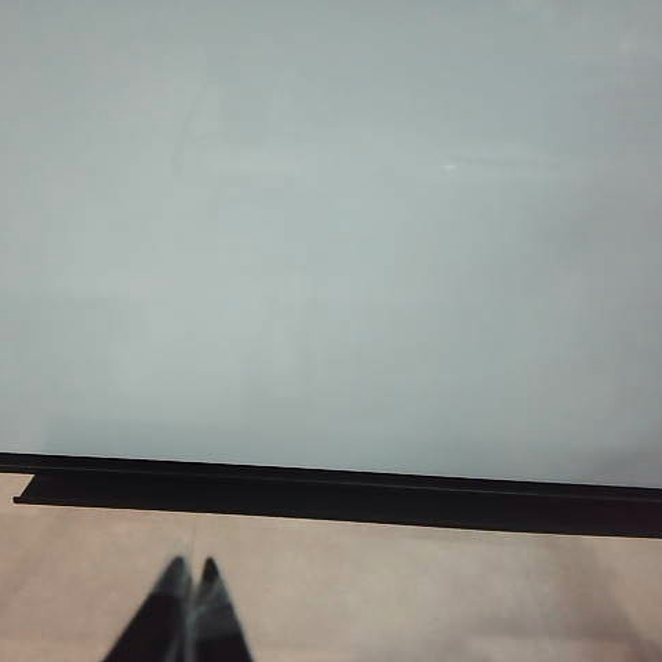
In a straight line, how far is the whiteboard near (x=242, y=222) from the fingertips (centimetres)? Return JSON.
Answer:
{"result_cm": 44.9}
